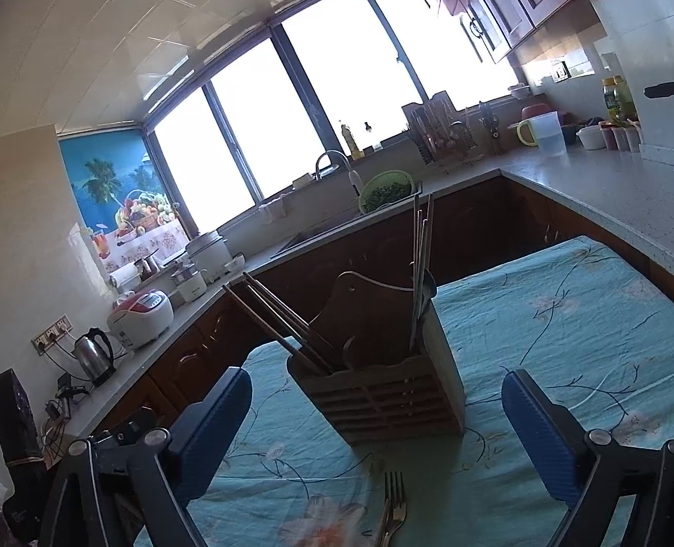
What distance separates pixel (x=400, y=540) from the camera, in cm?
Looks like 20 centimetres.

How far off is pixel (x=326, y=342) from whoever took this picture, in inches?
Looks like 14 inches.

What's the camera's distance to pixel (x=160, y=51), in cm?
About 137 centimetres from the camera.

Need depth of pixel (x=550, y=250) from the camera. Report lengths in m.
Maybe 0.49 metres.

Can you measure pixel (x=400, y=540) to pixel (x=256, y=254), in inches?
It's about 78 inches.

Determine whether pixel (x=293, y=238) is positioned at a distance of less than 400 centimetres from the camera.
Yes.

